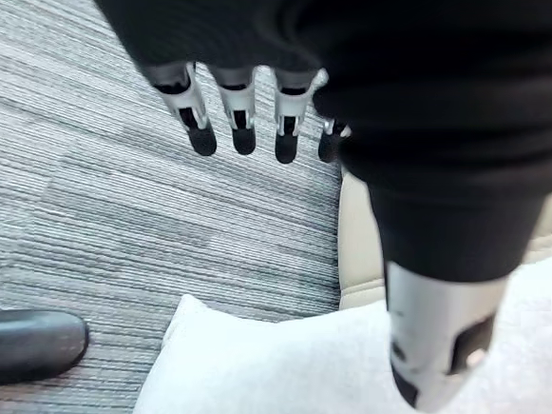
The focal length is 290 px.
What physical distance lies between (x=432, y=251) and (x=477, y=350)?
25mm

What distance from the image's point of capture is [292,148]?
18.3 cm

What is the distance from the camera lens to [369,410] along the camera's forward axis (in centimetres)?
10.6

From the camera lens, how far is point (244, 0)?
2.21 inches

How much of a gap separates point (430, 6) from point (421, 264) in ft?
0.155

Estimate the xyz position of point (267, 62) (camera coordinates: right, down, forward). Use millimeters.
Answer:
(-2, -37, 76)

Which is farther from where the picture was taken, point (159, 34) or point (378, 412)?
point (378, 412)

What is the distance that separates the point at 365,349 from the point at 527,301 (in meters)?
0.067

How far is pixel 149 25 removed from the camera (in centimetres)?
6.6

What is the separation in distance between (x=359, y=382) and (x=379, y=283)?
254 millimetres

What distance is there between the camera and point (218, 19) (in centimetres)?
6.1

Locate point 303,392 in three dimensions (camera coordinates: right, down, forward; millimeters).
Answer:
(12, 84, 128)

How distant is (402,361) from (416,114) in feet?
0.191

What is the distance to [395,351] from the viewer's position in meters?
0.070

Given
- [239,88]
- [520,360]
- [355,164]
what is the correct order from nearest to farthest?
[355,164]
[520,360]
[239,88]

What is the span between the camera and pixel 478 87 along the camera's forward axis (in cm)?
4.0

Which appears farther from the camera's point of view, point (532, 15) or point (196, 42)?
point (196, 42)

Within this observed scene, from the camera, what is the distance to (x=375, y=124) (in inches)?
2.04

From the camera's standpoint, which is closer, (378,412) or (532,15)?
(532,15)

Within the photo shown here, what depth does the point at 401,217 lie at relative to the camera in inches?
2.34

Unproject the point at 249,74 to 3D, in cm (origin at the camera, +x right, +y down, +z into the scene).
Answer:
(-1.1, -5.5, 12.1)

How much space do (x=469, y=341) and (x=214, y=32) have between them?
3.47 inches

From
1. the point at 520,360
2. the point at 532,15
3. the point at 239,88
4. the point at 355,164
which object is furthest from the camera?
the point at 239,88
